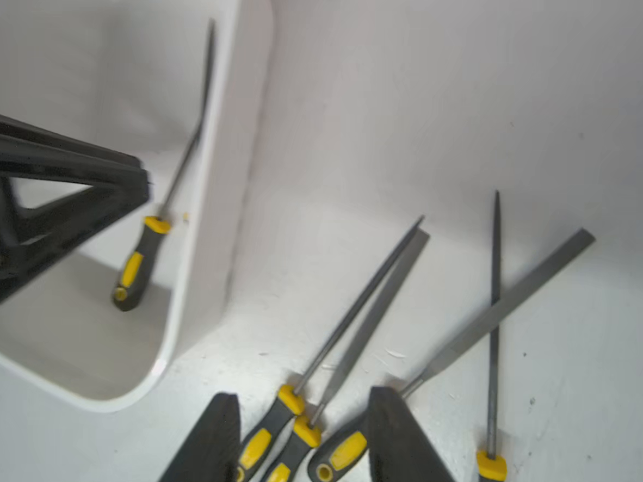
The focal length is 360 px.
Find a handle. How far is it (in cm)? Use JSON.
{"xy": [135, 277], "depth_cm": 23.1}
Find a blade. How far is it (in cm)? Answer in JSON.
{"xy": [407, 260], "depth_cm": 19.3}
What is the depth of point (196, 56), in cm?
24.3
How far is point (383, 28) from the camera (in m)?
0.21
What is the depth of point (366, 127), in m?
0.20
